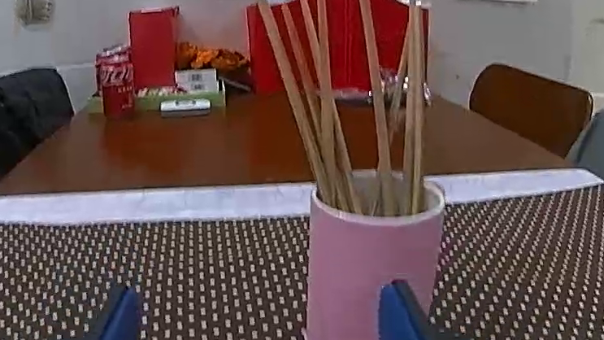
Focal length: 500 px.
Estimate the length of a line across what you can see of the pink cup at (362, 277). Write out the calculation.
Actual span ≈ 7.7 cm
Edges: (308, 275), (435, 281)
Apparent span = sqrt((435 - 308)^2 + (281 - 275)^2) = 127 px
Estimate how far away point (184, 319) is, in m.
0.353
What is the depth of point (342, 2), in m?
1.054
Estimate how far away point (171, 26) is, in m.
1.113
